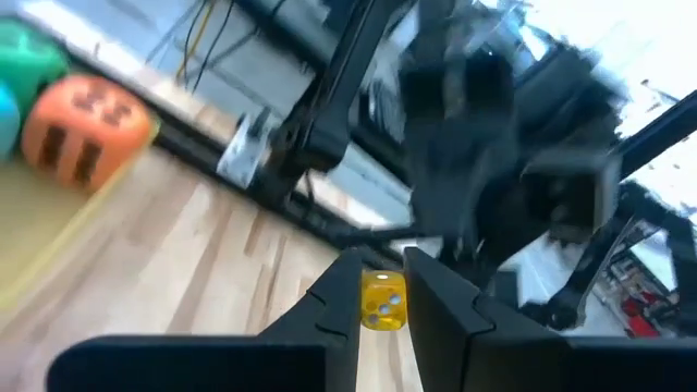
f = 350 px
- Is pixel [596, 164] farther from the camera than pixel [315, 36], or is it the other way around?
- Pixel [315, 36]
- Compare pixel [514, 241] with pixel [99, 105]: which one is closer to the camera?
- Pixel [514, 241]
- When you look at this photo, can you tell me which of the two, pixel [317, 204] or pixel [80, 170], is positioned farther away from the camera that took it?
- Pixel [317, 204]
